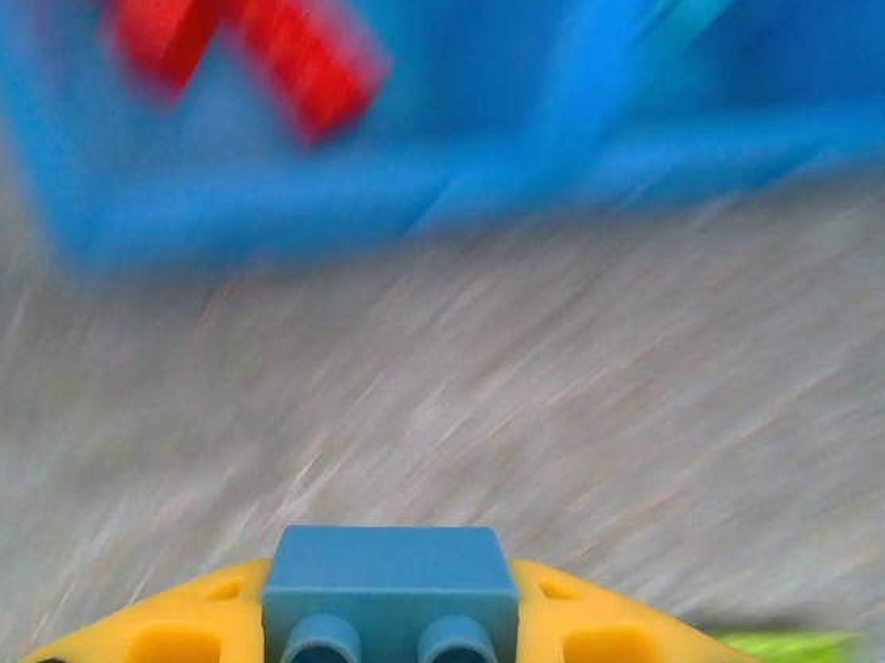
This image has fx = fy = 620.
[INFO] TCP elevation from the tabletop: 13.2 centimeters
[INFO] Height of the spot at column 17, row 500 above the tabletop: 0.0 centimeters
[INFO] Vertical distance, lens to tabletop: 22.7 centimeters
